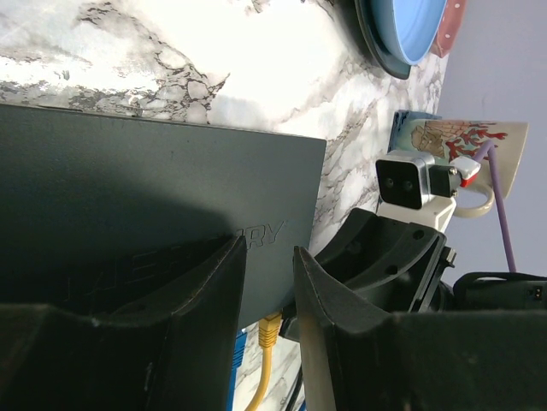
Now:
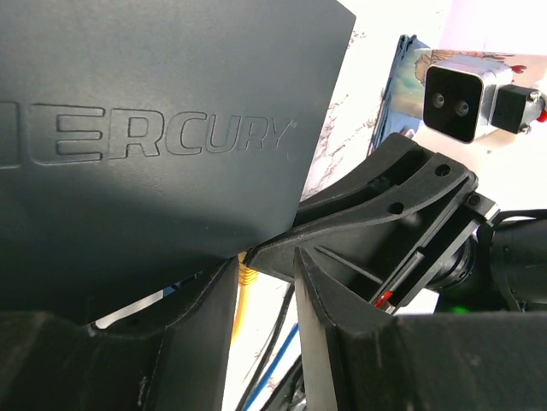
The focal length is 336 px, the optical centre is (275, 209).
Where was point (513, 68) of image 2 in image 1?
[495, 135]
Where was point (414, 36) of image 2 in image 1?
[408, 111]
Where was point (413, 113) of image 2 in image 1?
hidden
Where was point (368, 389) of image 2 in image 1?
on the gripper
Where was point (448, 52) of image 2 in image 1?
[439, 123]
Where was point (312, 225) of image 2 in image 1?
hidden
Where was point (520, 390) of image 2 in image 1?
on the gripper
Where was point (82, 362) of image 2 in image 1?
on the gripper
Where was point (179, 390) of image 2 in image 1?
on the gripper
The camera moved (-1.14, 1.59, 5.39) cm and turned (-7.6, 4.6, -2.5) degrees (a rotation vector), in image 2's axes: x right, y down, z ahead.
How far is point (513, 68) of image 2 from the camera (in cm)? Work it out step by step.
Match in image 1: (495, 135)
Lens distortion: small
Corrected for the turn = (495, 135) rotated by (7.6, -4.6, 2.5) degrees = (469, 101)
Parallax in x = 469 - 513 = -44 px
Pixels from centre = 469 - 275 = 194 px
Depth = (focal length * move right - pixels from centre * move ahead) / parallax = (336 * (-1.14) - 194 * 5.39) / (-44) = (-383.04 - 1045.66) / (-44) = -1428.7 / (-44) = 32.5 cm
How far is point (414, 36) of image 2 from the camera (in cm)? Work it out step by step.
Match in image 1: (408, 111)
Lens distortion: small
Corrected for the turn = (408, 111) rotated by (7.6, -4.6, 2.5) degrees = (388, 70)
Parallax in y = 70 - 36 = 34 px
Pixels from centre = 70 - 209 = -139 px
Depth = (focal length * move down - pixels from centre * move ahead) / parallax = (336 * 1.59 - (-139) * 5.39) / 34 = (534.24 - (-749.21)) / 34 = 1283.45 / 34 = 37.7 cm
